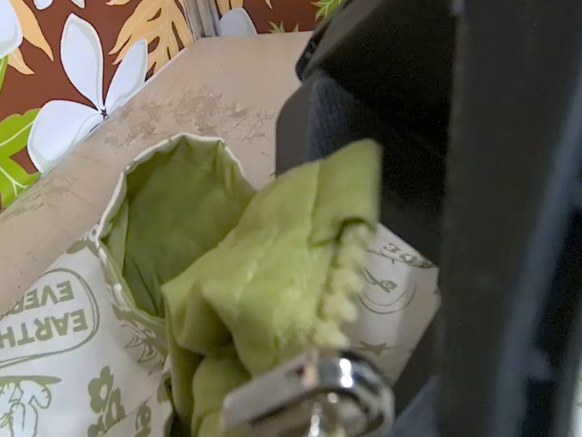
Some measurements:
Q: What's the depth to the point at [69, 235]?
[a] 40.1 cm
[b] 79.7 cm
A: a
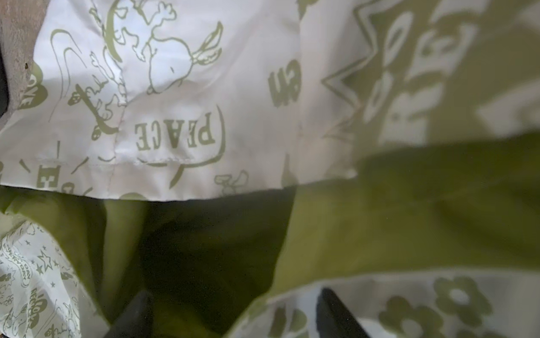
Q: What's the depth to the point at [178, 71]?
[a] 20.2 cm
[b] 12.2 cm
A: b
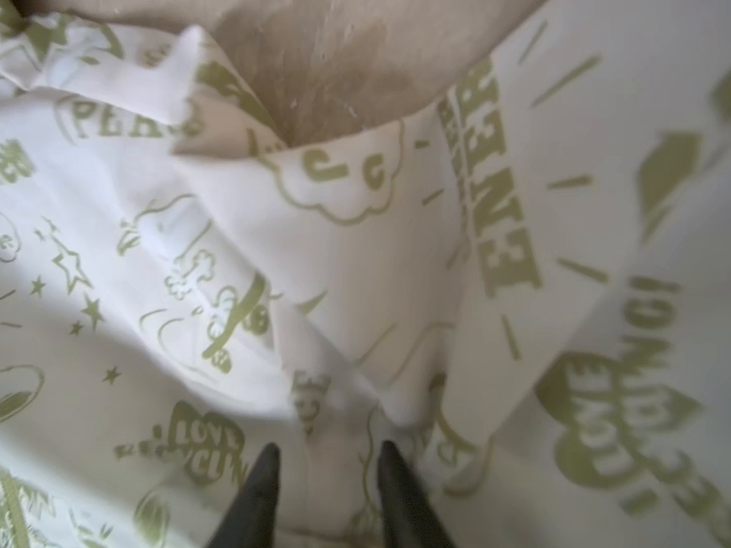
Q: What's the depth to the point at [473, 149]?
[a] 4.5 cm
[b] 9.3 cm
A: b
